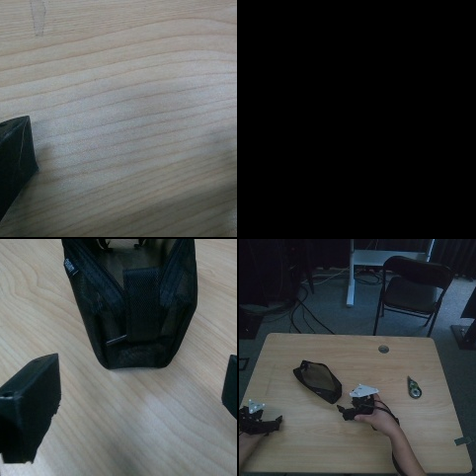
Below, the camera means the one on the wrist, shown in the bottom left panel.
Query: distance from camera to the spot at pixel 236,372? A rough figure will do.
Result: 4 inches
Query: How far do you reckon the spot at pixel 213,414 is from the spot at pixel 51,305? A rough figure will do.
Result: 7 inches
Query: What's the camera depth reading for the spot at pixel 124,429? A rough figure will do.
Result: 6 inches
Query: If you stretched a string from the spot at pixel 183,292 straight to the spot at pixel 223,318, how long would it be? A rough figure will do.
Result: 4 inches
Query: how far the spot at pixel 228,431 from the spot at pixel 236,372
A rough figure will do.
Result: 3 inches
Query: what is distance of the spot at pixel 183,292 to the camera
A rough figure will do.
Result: 5 inches
